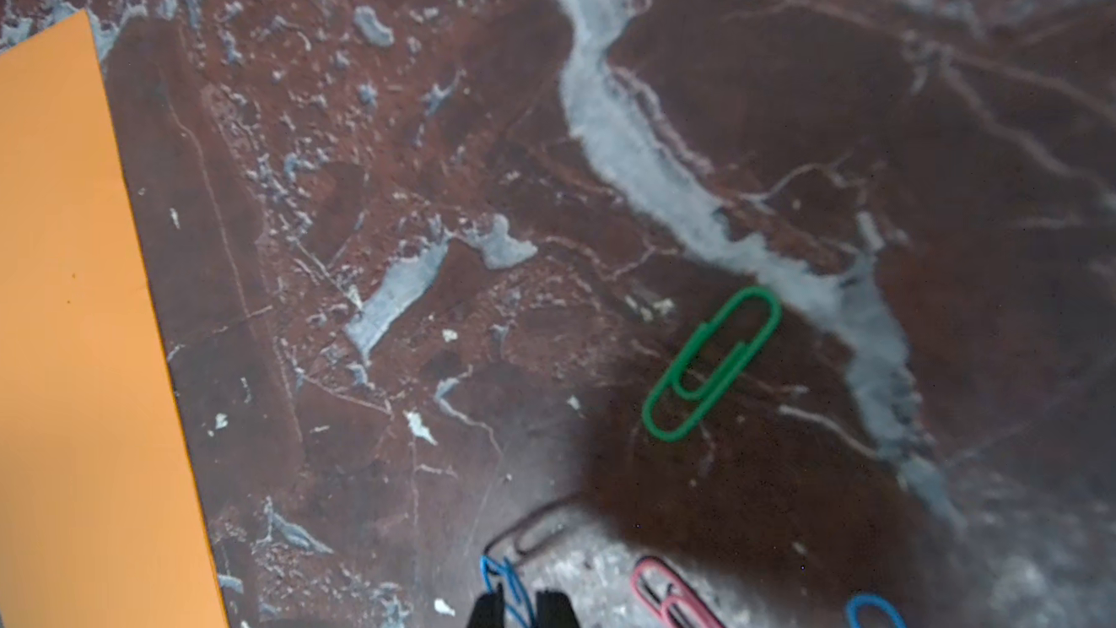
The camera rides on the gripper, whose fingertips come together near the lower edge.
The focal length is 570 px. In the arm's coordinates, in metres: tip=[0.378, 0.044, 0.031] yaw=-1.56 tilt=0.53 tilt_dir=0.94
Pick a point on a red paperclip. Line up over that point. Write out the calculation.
Red paperclip: at (679, 609)
Going straight down, the gripper lands at: (520, 622)
Offset right in the image ≈ 0.023 m
Offset up in the image ≈ -0.003 m
Image right, in the arm's axes = (cos(yaw), sin(yaw)) = (cos(-1.56), sin(-1.56)) = (0.011, -1.000)
Image up, in the arm's axes = (-sin(yaw), cos(yaw)) = (1.000, 0.011)
Move = offset right * image right + offset up * image up = 0.023 * (0.011, -1.000) + (-0.003) * (1.000, 0.011) = (-0.003, -0.023) m
New position = tip + move = (0.378, 0.044) + (-0.003, -0.023) = (0.375, 0.021) m
Distance to move = sqrt((-0.003)^2 + (-0.023)^2) = 0.023 m
Already lined up (within 0.02 m)? 0.023 >= 0.02, so no
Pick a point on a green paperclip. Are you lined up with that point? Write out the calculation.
Green paperclip: at (713, 387)
Going straight down, the gripper lands at: (520, 622)
Offset right in the image ≈ 0.027 m
Offset up in the image ≈ 0.037 m
Image right, in the arm's axes = (cos(yaw), sin(yaw)) = (cos(-1.56), sin(-1.56)) = (0.011, -1.000)
Image up, in the arm's axes = (-sin(yaw), cos(yaw)) = (1.000, 0.011)
Move = offset right * image right + offset up * image up = 0.027 * (0.011, -1.000) + 0.037 * (1.000, 0.011) = (0.037, -0.027) m
New position = tip + move = (0.378, 0.044) + (0.037, -0.027) = (0.415, 0.017) m
Distance to move = sqrt(0.037^2 + (-0.027)^2) = 0.046 m
Lined up (within 0.02 m)? 0.046 >= 0.02, so no
